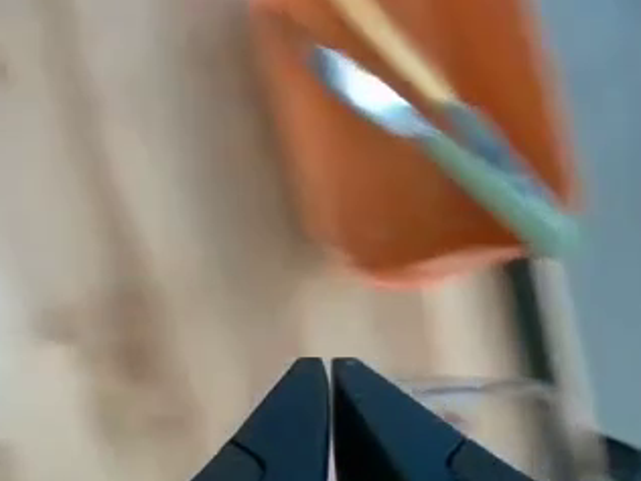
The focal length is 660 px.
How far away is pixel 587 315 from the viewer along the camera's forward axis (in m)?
1.424

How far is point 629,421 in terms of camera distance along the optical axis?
143.2 cm

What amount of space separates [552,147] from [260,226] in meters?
0.169

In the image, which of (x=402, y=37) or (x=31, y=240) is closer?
(x=31, y=240)

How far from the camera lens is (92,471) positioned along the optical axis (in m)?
0.355

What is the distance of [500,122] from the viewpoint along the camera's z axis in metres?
0.402

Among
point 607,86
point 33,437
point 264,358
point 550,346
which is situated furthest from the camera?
point 607,86

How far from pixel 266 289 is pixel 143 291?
0.237 feet

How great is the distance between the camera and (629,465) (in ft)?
1.463

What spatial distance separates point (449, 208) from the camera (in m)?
0.426

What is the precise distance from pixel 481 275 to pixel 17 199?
28.7 cm

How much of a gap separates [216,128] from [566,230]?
203mm

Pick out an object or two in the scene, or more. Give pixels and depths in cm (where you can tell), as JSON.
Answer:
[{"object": "green-handled utensil", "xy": [493, 181], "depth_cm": 36.1}, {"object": "bin", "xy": [414, 143]}]

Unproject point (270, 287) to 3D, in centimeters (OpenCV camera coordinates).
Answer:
(-3.0, 2.8, 39.4)

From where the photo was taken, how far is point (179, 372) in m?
0.374

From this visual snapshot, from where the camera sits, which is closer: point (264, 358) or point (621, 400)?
point (264, 358)

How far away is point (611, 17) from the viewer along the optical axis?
1.409 metres

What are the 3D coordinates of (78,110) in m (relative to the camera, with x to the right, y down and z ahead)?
(-0.136, -0.072, 0.366)
